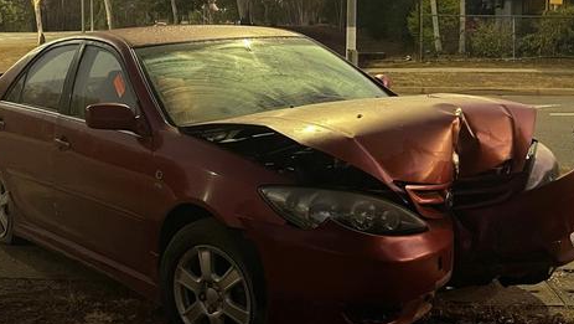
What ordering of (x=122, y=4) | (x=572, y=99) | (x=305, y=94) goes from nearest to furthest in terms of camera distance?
(x=305, y=94) → (x=572, y=99) → (x=122, y=4)

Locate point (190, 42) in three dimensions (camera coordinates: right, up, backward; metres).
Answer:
(-0.54, 0.66, -4.63)

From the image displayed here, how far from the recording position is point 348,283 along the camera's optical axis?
3.21 meters

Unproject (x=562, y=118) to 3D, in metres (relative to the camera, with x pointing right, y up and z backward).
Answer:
(4.38, 0.69, -13.39)

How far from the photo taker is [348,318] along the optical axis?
3.28m

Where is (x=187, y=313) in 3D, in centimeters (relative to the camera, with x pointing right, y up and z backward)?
(-44, -67, -371)

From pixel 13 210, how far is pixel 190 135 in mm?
1942

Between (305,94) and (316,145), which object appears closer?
(316,145)

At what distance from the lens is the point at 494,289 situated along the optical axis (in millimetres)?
4596

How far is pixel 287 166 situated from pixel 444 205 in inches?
26.4

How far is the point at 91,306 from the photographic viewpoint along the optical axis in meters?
4.33

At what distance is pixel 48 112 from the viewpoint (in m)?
4.84

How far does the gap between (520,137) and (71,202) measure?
2.34 meters

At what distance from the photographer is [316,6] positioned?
6760 centimetres

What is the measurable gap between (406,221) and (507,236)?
1.96ft

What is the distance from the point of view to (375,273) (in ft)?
10.5

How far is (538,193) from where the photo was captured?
3.76 m

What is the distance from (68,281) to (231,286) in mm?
1633

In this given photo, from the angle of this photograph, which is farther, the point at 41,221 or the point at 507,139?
the point at 41,221

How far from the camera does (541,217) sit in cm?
375

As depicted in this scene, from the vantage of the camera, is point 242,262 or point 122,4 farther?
point 122,4

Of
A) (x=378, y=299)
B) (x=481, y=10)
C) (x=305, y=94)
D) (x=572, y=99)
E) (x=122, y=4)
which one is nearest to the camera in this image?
(x=378, y=299)

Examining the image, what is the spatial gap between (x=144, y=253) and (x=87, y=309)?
56 cm
